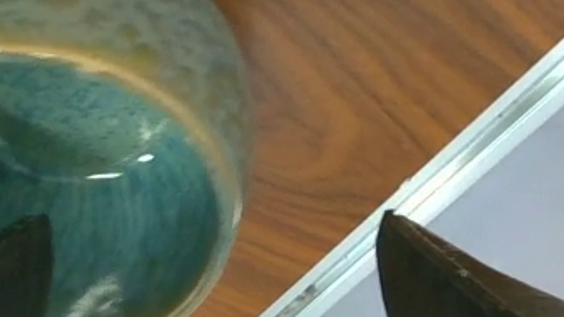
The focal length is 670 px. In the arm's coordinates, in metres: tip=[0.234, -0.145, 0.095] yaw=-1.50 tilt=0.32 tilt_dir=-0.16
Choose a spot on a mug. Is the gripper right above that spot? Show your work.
Mug: pixel (75, 46)
Spot straight below the gripper: (211, 220)
Error right in the image ~ -0.026 m
Error up in the image ~ 0.043 m
Image right, in the arm's axes = (cos(yaw), sin(yaw)) = (cos(-1.50), sin(-1.50)) = (0.071, -0.997)
Image up, in the arm's axes = (-sin(yaw), cos(yaw)) = (0.997, 0.071)
Move = error right * image right + error up * image up = -0.026 * (0.071, -0.997) + 0.043 * (0.997, 0.071) = (0.041, 0.029) m
Goal = tip + move = (0.234, -0.145) + (0.041, 0.029) = (0.275, -0.116) m
Distance to move = sqrt(0.041**2 + 0.029**2) = 0.050 m
Lined up (within 0.02 m)? 0.050 >= 0.02, so no
